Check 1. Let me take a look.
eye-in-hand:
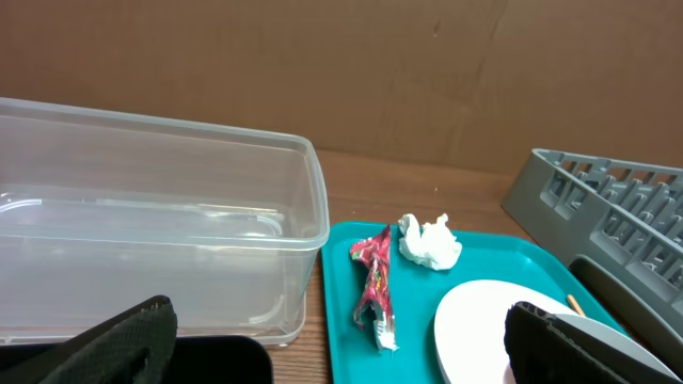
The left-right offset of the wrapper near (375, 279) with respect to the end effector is 2.9 cm to the right.
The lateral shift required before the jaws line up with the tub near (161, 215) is 19.5 cm to the left.
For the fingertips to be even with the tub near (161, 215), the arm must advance 25.4 cm.
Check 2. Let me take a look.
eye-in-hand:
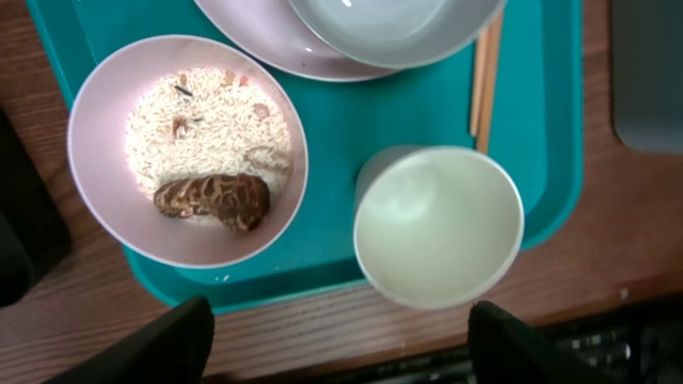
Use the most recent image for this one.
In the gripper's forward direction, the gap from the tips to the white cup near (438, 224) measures 10.2 cm.
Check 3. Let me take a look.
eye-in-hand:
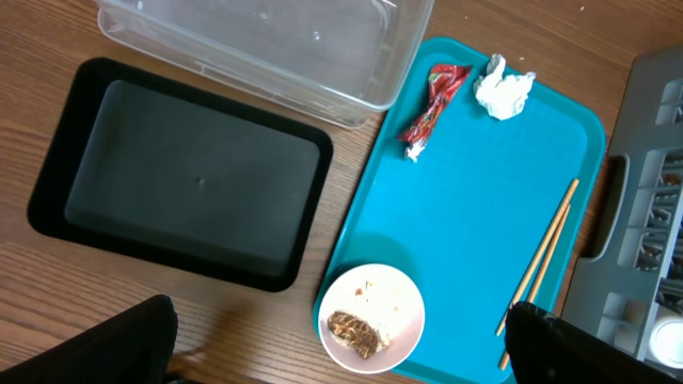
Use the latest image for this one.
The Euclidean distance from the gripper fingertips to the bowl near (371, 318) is 33.7 cm.
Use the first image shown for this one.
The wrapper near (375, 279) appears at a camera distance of 29.7 cm.
